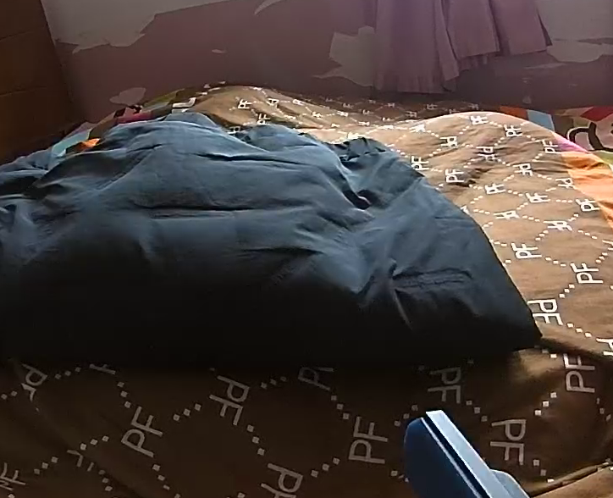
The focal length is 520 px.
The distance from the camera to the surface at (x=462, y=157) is 73.3 centimetres.
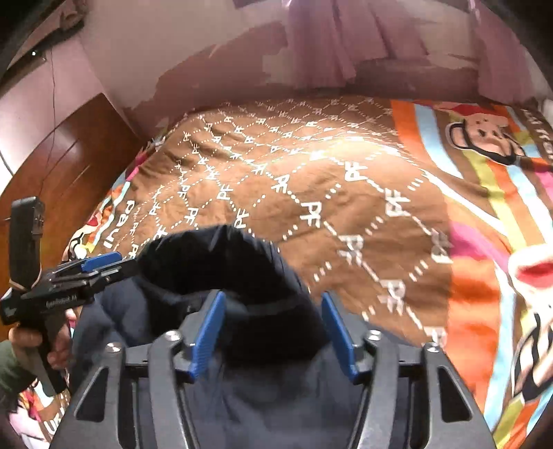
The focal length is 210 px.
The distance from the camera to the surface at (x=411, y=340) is 15.1 centimetres.
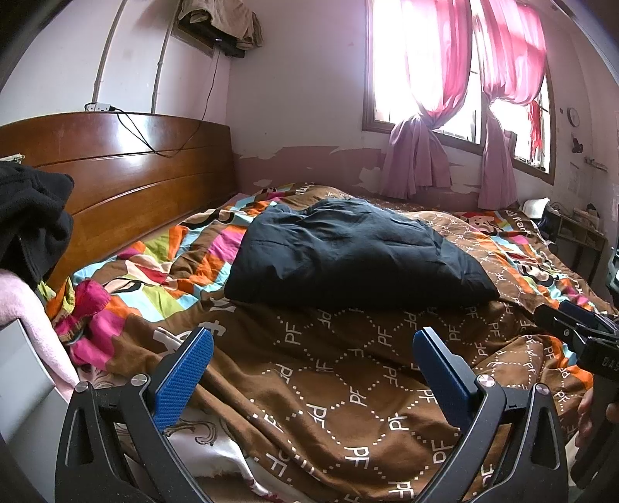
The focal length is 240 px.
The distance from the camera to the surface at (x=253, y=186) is 152.0 centimetres.
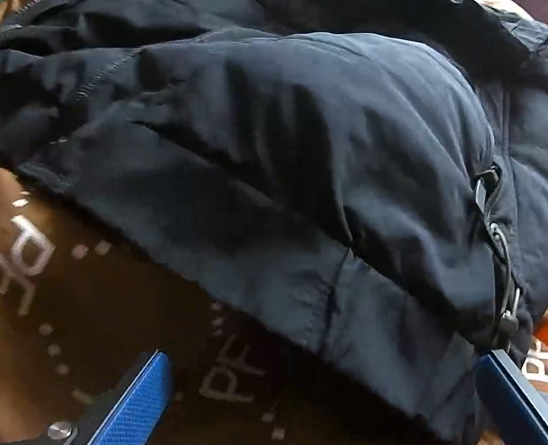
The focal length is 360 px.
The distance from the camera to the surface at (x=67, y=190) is 12.0 centimetres.
